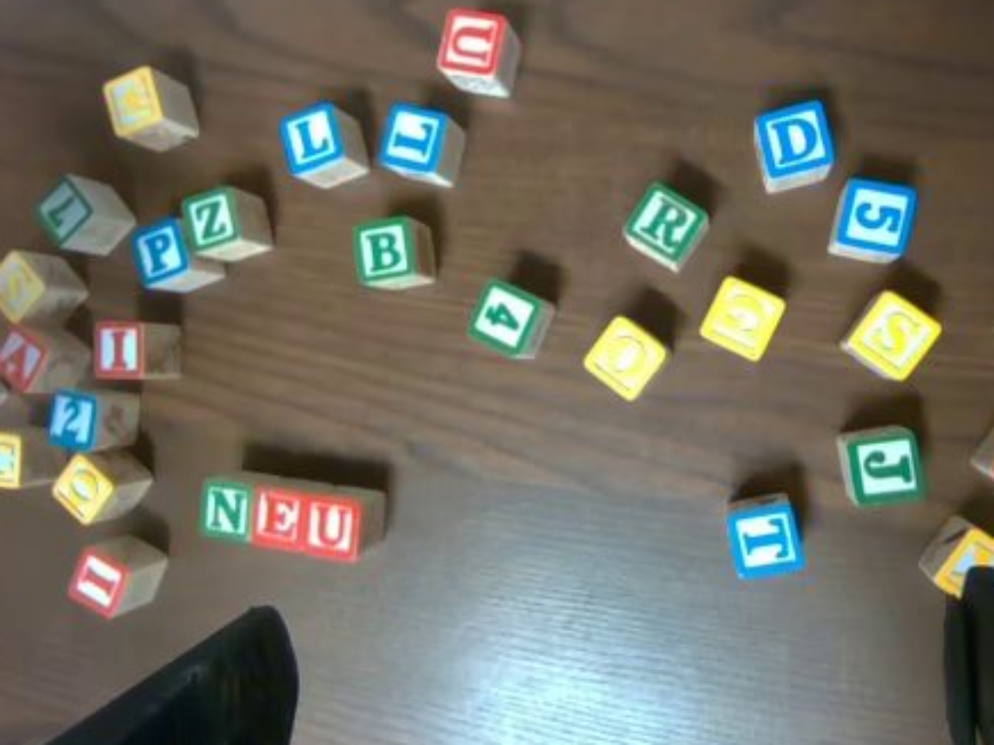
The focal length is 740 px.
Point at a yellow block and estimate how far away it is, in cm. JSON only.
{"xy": [741, 321], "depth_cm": 34.0}
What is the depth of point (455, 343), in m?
0.395
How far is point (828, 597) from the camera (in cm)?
36.2
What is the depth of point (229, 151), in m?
0.418
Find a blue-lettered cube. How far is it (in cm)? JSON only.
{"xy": [421, 149], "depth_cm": 36.5}
